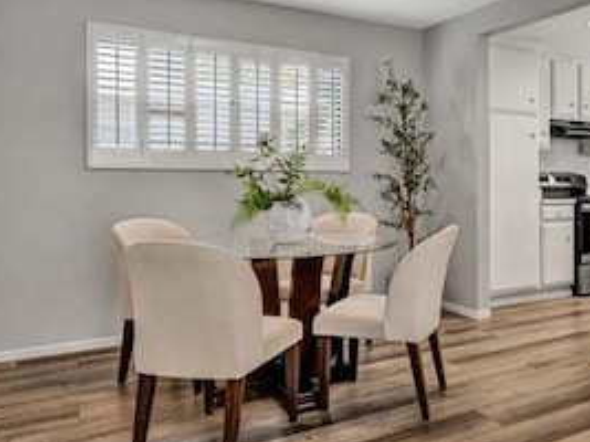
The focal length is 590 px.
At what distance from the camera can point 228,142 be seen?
14.8ft

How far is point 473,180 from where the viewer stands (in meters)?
4.51

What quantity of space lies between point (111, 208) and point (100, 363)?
971 millimetres

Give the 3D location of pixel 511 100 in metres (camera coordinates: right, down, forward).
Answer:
(1.79, -1.00, 4.61)

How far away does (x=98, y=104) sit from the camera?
4.24 metres

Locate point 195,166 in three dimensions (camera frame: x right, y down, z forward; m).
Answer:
(-0.64, -0.39, 4.44)

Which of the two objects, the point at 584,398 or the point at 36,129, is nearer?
the point at 584,398

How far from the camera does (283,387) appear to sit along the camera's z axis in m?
3.25

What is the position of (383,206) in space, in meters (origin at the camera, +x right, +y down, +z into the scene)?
(0.77, -0.12, 5.02)

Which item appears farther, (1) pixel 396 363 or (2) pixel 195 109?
(2) pixel 195 109

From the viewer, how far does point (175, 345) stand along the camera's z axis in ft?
8.09

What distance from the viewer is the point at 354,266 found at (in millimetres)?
3699

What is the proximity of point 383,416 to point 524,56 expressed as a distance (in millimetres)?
3293

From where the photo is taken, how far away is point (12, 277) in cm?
416

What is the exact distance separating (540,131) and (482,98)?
0.81m

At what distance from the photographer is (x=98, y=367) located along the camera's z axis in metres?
3.95

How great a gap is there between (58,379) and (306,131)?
2.24m

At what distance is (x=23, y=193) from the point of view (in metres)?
4.16

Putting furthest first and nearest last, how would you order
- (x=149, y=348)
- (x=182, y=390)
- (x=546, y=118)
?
(x=546, y=118), (x=182, y=390), (x=149, y=348)

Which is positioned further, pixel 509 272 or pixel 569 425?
pixel 509 272

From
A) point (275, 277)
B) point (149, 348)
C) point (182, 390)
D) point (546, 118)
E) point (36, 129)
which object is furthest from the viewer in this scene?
point (546, 118)

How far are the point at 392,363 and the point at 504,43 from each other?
2.74 m

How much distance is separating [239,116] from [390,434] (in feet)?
8.72
